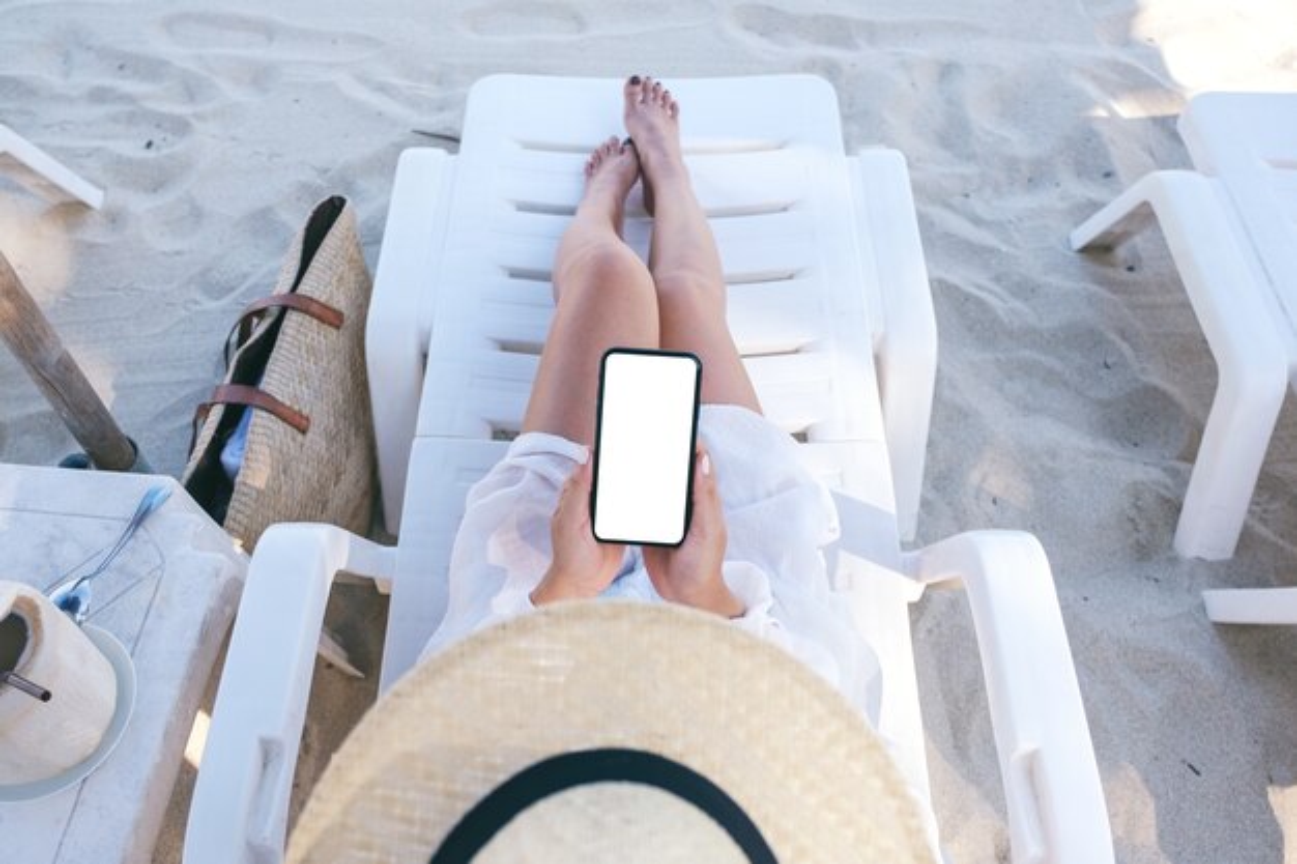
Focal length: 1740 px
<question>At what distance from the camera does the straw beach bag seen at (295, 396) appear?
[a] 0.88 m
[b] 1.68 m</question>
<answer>b</answer>
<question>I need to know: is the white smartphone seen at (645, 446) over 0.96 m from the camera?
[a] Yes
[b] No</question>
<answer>a</answer>
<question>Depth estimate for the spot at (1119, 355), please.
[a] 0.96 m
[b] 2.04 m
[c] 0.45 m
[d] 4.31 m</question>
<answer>b</answer>
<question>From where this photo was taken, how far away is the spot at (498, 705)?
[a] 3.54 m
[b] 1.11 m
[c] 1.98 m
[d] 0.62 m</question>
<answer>b</answer>
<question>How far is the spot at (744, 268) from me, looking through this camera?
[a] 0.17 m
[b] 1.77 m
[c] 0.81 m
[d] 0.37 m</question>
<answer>b</answer>
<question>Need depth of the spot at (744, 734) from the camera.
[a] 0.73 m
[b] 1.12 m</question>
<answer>b</answer>
